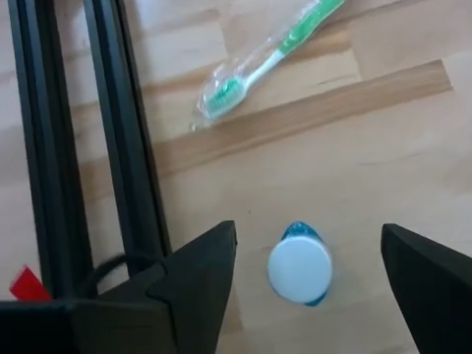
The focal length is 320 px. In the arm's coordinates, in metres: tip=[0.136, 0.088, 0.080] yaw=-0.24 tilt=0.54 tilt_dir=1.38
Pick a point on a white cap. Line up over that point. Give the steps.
White cap: at (300, 259)
Spot straight below the gripper: (309, 235)
Gap right in the picture ≈ -0.003 m
Gap up in the picture ≈ -0.008 m
Picture right, in the arm's axes = (cos(yaw), sin(yaw)) = (cos(-0.24), sin(-0.24)) = (0.971, -0.238)
Picture up, in the arm's axes = (-sin(yaw), cos(yaw)) = (0.238, 0.971)
Move = gap right × picture right + gap up × picture up = -0.003 × (0.971, -0.238) + (-0.008) × (0.238, 0.971) = (-0.005, -0.007) m
New position = tip + move = (0.136, 0.088) + (-0.005, -0.007) = (0.131, 0.081) m
Length of the move = √((-0.005)² + (-0.007)²) = 0.009 m
Lined up before moving (within 0.02 m)? 0.009 < 0.02, so yes
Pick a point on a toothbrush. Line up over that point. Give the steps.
Toothbrush: at (230, 94)
Spot straight below the gripper: (309, 235)
Gap right in the picture ≈ -0.044 m
Gap up in the picture ≈ 0.089 m
Picture right, in the arm's axes = (cos(yaw), sin(yaw)) = (cos(-0.24), sin(-0.24)) = (0.971, -0.238)
Picture up, in the arm's axes = (-sin(yaw), cos(yaw)) = (0.238, 0.971)
Move = gap right × picture right + gap up × picture up = -0.044 × (0.971, -0.238) + 0.089 × (0.238, 0.971) = (-0.022, 0.097) m
New position = tip + move = (0.136, 0.088) + (-0.022, 0.097) = (0.114, 0.185) m
Length of the move = √((-0.022)² + 0.097²) = 0.099 m
Lined up before moving (within 0.02 m)? 0.099 ≥ 0.02, so no
